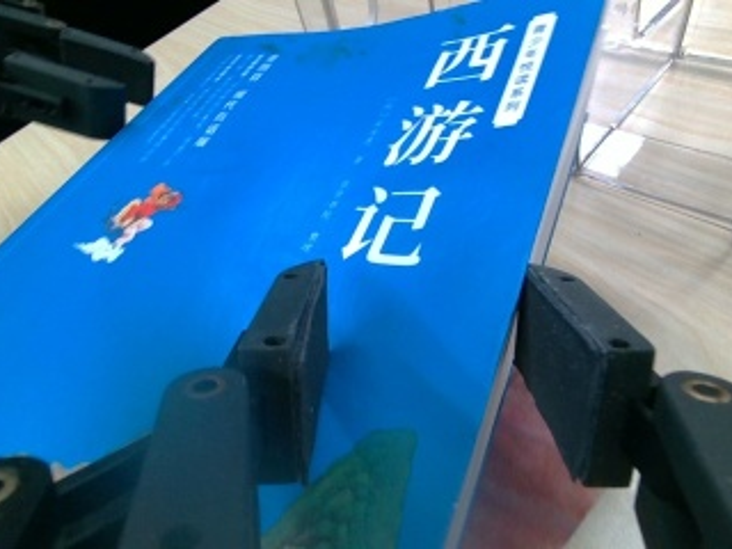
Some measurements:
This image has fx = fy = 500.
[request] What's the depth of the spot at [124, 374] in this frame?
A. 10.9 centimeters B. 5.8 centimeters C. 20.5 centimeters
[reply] A.
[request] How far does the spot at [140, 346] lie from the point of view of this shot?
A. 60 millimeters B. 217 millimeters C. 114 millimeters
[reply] C.
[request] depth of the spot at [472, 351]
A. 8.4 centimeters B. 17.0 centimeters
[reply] A.
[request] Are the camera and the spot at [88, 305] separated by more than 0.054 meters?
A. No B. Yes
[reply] B.
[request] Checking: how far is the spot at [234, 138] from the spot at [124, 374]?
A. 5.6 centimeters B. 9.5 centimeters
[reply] B.
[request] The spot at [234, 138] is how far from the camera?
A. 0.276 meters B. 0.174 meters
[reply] B.
